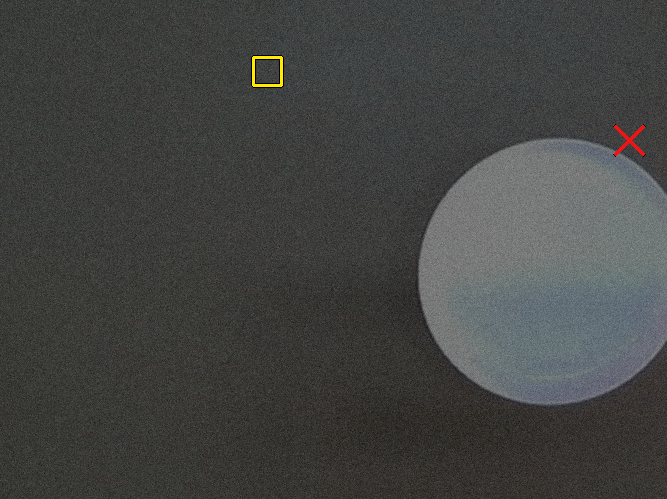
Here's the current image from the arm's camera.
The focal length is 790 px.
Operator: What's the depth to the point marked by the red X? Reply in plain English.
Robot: It's roughly 0.523 metres from the lens.
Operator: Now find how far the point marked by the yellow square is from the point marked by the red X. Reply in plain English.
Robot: About 0.250 metres.
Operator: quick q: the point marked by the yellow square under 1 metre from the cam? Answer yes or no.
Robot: Yes
